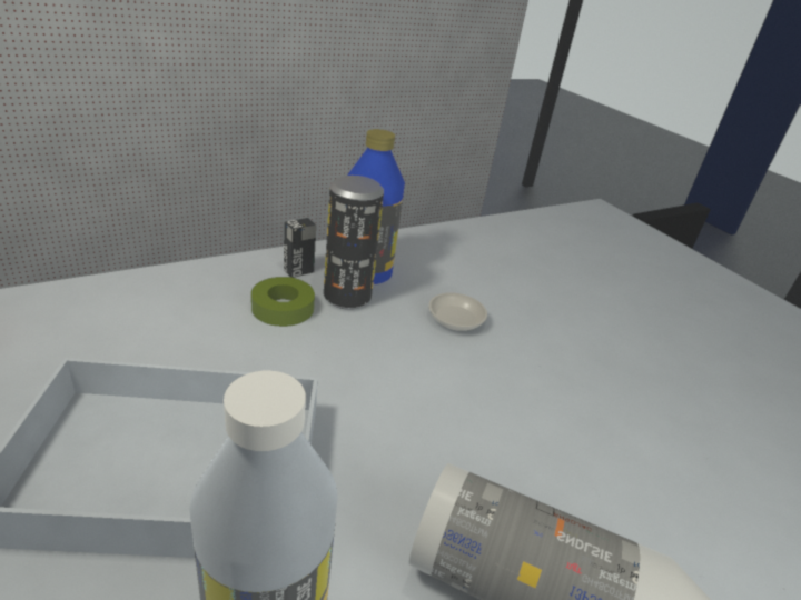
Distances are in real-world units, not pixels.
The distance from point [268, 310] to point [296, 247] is 9.7 centimetres.
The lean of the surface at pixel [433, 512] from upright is 55°.
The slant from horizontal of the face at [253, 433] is 90°.
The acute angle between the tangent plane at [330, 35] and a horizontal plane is 90°.
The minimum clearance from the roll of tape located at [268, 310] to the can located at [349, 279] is 1.4 centimetres.
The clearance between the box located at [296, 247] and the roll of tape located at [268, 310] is 2.7 centimetres.
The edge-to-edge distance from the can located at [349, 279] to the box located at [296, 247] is 3.5 centimetres.
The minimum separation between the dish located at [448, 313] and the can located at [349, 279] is 6.3 centimetres.
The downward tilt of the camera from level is 33°.
